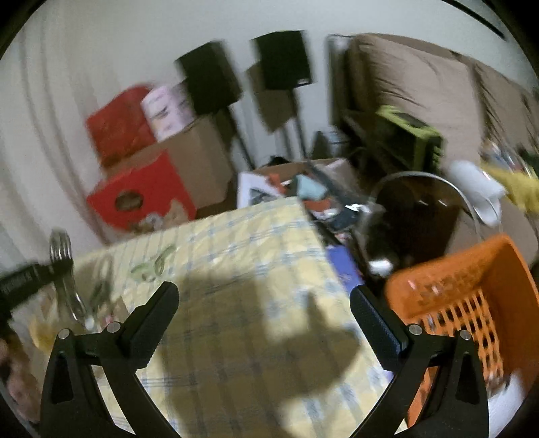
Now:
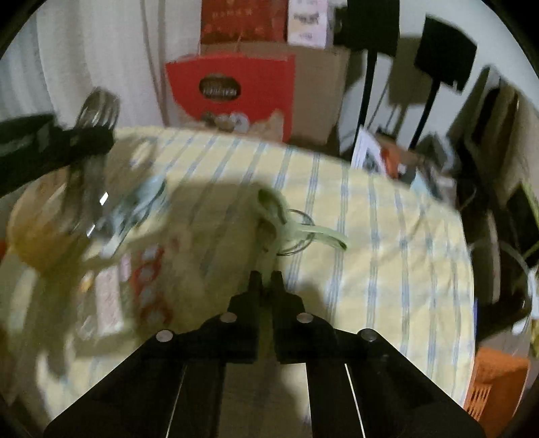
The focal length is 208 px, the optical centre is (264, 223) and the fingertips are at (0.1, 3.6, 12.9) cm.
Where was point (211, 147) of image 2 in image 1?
[137, 246]
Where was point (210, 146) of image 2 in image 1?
[136, 246]
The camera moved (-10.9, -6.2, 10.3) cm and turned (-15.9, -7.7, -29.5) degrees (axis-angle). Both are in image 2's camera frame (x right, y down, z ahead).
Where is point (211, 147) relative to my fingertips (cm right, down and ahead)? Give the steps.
In image 1: (137, 246)
Lens distortion: too large to triangulate
Depth by eye ≈ 20.6 cm
Right of the camera ≈ -5.6 cm
Down from the camera ≈ -8.1 cm
Offset = (right, down, depth) − fingertips = (-5.6, -8.1, 20.6) − (0.1, 3.6, 12.9) = (-5.7, -11.7, 7.7) cm
Between the fingers? no
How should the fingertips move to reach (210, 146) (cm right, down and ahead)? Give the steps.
In image 1: (136, 246)
Lens distortion: too large to triangulate
Depth by eye ≈ 20.7 cm
Right of the camera ≈ -5.7 cm
Down from the camera ≈ -8.2 cm
Offset = (right, down, depth) − fingertips = (-5.7, -8.2, 20.7) − (0.1, 3.6, 12.9) = (-5.8, -11.8, 7.8) cm
Between the fingers? no
